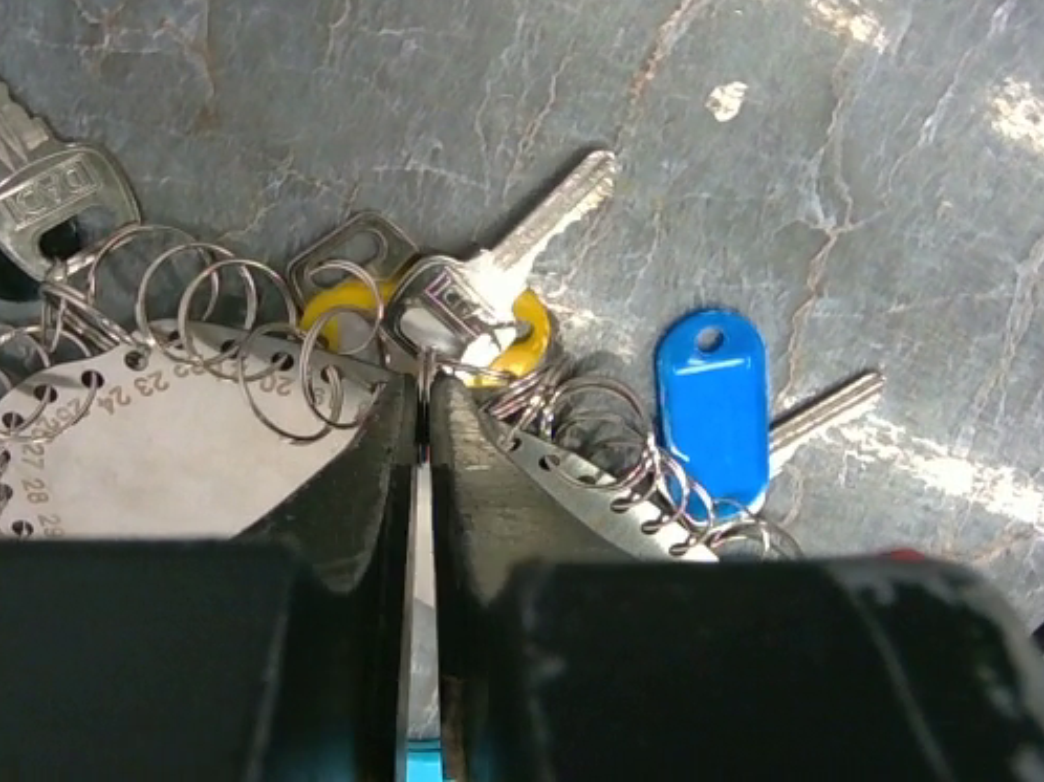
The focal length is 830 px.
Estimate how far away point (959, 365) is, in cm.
17.4
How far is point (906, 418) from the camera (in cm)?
17.9
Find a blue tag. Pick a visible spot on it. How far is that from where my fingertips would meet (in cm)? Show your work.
Where the fingertips would meet: pixel (424, 384), depth ≈ 14.9 cm
Blue tag: pixel (711, 353), depth ≈ 16.7 cm
Forward = object depth − fingertip depth = 16.7 − 14.9 = 1.8 cm
Right of the fingertips ≈ 5.8 cm
Down from the fingertips ≈ -0.4 cm
Distance = √(forward² + right² + down²) = √(1.8² + 5.8² + (-0.4)²) = 6.1 cm
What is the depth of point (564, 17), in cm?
14.1
